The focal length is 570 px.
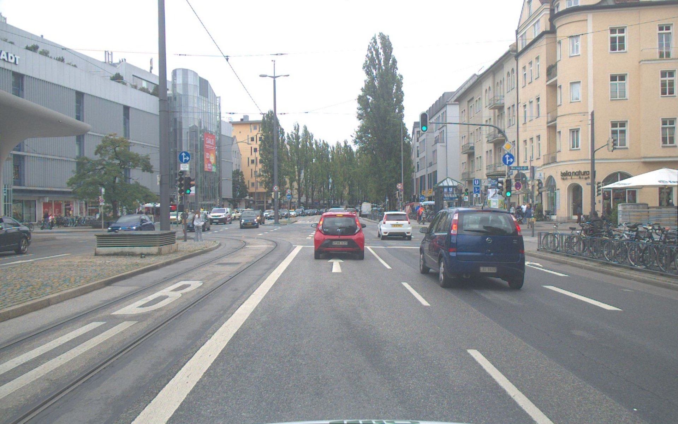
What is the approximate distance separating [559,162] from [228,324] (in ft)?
156

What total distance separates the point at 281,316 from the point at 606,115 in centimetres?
4686

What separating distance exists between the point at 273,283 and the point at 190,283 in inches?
68.1

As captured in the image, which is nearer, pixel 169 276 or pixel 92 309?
pixel 92 309

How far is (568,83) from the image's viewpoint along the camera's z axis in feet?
161

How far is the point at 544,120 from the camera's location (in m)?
55.3

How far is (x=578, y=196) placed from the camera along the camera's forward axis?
185 feet

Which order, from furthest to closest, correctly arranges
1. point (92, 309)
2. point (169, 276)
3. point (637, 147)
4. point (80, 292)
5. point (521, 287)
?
point (637, 147) → point (169, 276) → point (521, 287) → point (80, 292) → point (92, 309)

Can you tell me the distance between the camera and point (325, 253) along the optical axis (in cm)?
1775

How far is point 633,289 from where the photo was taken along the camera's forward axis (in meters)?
11.7

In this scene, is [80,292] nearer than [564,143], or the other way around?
[80,292]

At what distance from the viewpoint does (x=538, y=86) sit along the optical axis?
56.8 metres

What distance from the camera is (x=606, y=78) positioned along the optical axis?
1892 inches

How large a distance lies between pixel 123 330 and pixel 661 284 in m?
11.3

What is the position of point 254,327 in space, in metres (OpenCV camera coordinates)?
(-1.19, 1.49, 7.53)

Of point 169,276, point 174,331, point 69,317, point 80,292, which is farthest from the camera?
point 169,276

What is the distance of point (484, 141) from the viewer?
7732cm

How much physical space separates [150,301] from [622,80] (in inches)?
2069

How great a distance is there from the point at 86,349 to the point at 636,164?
50.0 metres

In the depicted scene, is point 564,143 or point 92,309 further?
point 564,143

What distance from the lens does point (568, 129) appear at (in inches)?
1938

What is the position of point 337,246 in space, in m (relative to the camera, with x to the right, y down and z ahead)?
(-0.22, 1.10, 17.43)

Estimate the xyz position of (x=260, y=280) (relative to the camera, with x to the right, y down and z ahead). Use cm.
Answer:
(-180, 146, 1216)
